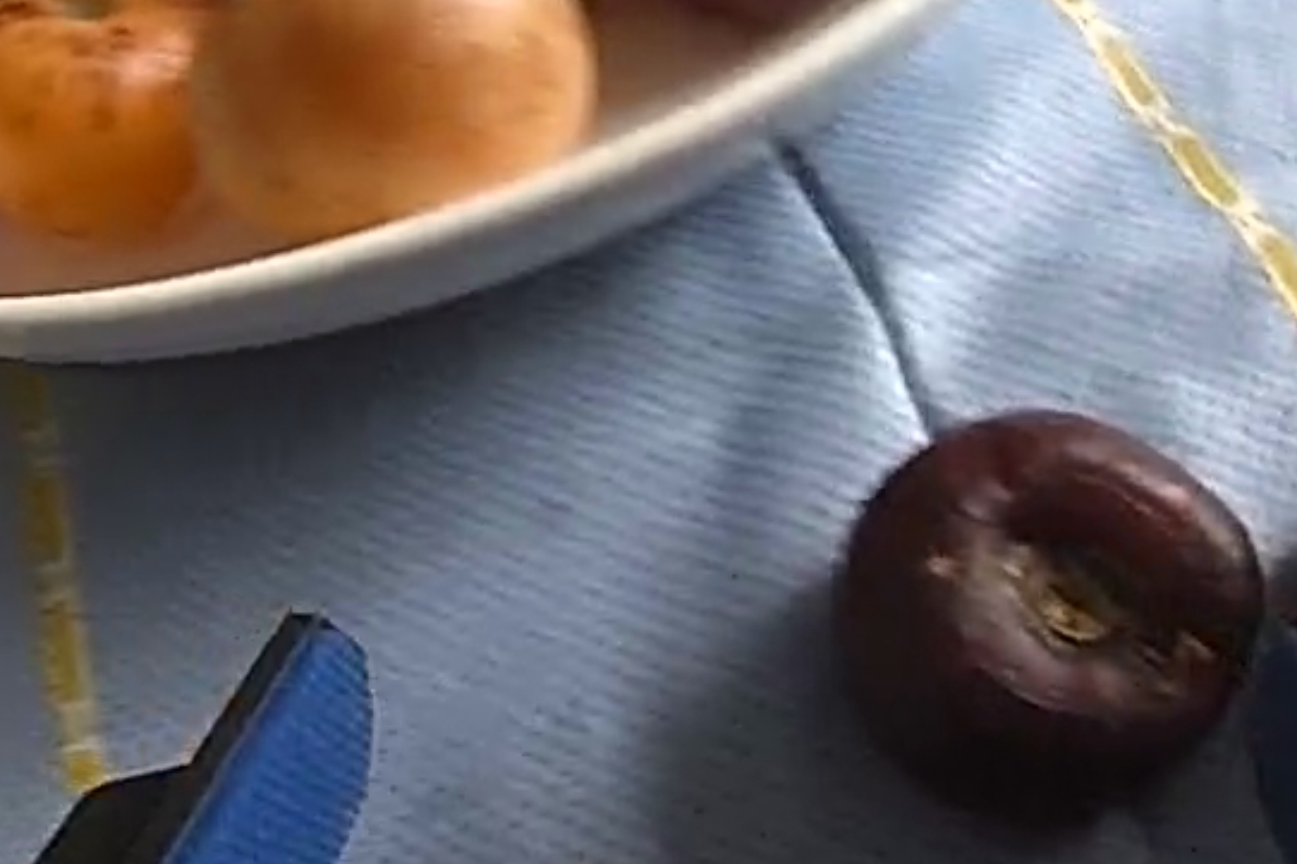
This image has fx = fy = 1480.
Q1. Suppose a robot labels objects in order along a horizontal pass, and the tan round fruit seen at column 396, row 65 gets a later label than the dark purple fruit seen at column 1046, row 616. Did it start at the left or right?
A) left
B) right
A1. B) right

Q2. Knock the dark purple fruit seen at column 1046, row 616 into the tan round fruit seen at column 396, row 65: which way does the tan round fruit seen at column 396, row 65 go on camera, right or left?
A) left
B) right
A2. A) left

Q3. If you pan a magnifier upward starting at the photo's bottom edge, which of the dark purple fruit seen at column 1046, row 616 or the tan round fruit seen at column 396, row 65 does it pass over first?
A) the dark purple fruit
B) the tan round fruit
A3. A) the dark purple fruit

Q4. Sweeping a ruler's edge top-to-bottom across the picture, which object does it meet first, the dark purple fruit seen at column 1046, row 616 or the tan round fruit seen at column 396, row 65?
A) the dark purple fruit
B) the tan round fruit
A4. B) the tan round fruit

